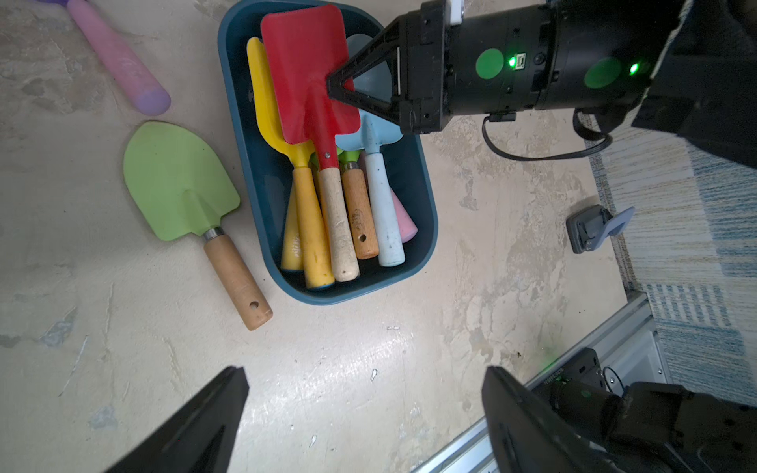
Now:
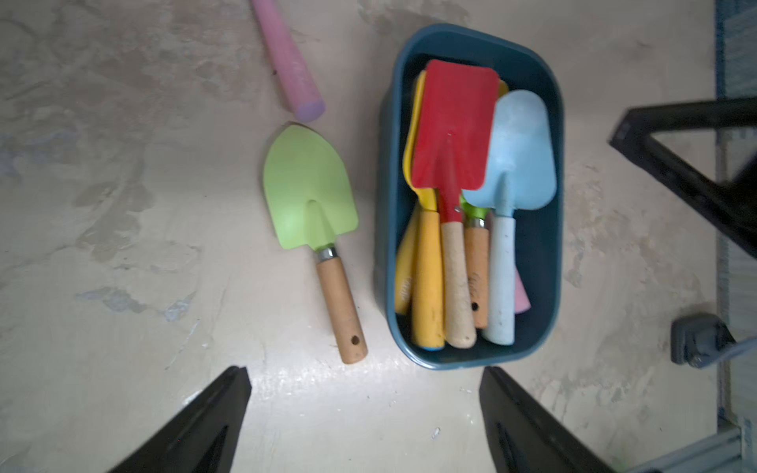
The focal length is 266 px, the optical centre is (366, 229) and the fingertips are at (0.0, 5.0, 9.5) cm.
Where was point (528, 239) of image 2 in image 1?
[407, 172]
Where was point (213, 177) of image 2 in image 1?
[69, 191]
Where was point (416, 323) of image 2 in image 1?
[306, 270]
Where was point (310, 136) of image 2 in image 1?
[169, 129]
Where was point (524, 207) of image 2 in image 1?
[387, 142]
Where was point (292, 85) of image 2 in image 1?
[125, 81]
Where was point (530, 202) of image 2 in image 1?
[392, 136]
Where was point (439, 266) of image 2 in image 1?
[316, 214]
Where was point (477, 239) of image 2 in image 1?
[352, 179]
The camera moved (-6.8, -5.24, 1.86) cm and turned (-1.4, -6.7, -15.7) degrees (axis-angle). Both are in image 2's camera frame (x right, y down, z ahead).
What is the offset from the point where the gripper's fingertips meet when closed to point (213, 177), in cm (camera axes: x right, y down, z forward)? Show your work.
In image 1: (69, 191)
Lens distortion: small
With the camera's turn undone = (69, 191) rotated by (1.4, 6.7, 15.7) degrees = (148, 122)
Disparity in x = 148 − 213 = -65 px
Pixels from centre = 148 − 366 = -218 px
Depth = (focal length × move right − pixels from centre × move ahead) / disparity = (266 × (-6.8) − (-218) × 1.86) / (-65) = (-1808.8 − (-405.48)) / (-65) = -1403.32 / (-65) = 21.6 cm
Right of the camera ≈ -12.4 cm
Down from the camera ≈ -4.0 cm
Offset = (right, down, depth) − fingertips = (-12.4, -4.0, 21.6) − (0.0, 5.0, 9.5) = (-12.4, -9.0, 12.1) cm
Between the fingers? no
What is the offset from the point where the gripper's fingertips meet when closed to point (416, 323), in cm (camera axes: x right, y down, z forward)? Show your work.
In image 1: (306, 270)
Lens distortion: small
With the camera's turn undone = (306, 270) rotated by (1.4, 6.7, 15.7) degrees = (330, 250)
Disparity in x = 330 − 416 = -86 px
Pixels from centre = 330 − 366 = -36 px
Depth = (focal length × move right − pixels from centre × move ahead) / disparity = (266 × (-6.8) − (-36) × 1.86) / (-86) = (-1808.8 − (-66.96)) / (-86) = -1741.84 / (-86) = 20.3 cm
Right of the camera ≈ 3.9 cm
Down from the camera ≈ 6.7 cm
Offset = (right, down, depth) − fingertips = (3.9, 6.7, 20.3) − (0.0, 5.0, 9.5) = (3.9, 1.7, 10.8) cm
Between the fingers? no
